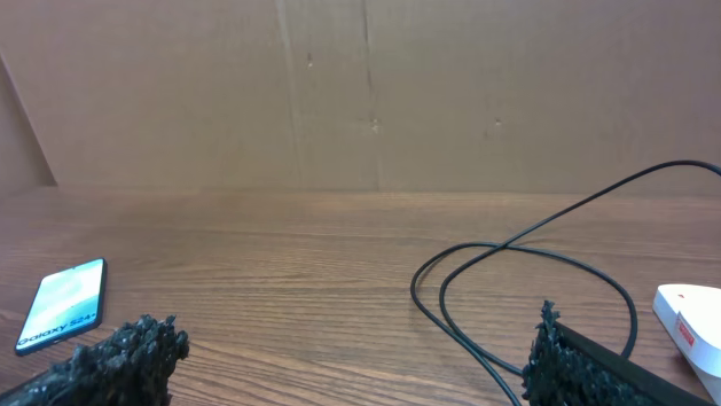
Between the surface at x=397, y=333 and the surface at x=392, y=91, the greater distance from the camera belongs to the surface at x=392, y=91.
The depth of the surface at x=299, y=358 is 13.2 inches.
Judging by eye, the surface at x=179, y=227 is 24.2 inches from the camera.
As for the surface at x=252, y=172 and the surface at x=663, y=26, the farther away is the surface at x=252, y=172.
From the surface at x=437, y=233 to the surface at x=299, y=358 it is 10.1 inches.
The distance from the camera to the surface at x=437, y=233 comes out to 20.0 inches.
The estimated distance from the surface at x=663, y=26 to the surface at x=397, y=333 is 19.7 inches.
